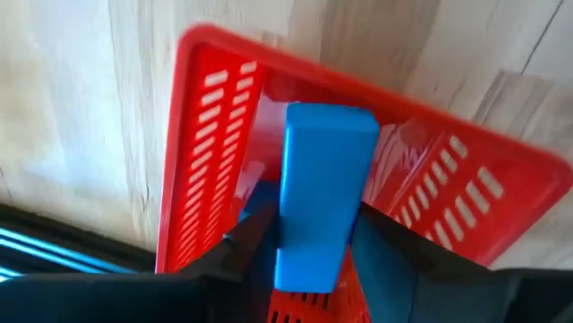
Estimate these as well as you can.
Could you tell me how far apart the surface at [76, 165] and the surface at [94, 68] really are?
(a) 127 millimeters (b) 72 millimeters

b

The surface at [94, 68] vs the blue bar seen at [323, 187]: is the first one nearer the camera?
(a) No (b) Yes

a

The surface at [47, 163] — depth?
(a) 190 millimeters (b) 301 millimeters

a

